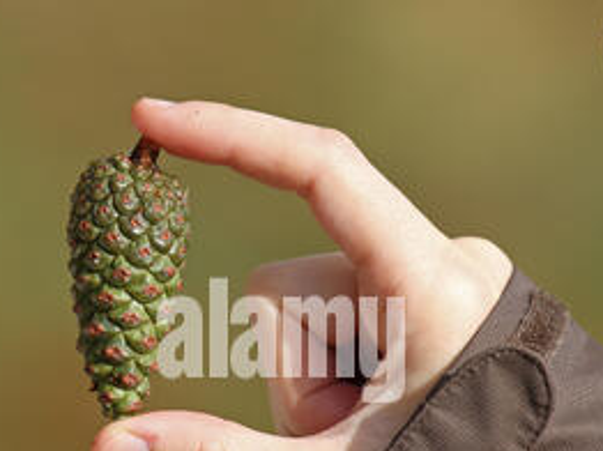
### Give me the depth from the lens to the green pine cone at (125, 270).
Close to 37.1 centimetres.

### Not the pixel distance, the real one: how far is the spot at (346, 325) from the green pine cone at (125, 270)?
Straight line: 6.3 centimetres.

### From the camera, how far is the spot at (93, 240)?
I'd say 37.1 centimetres.

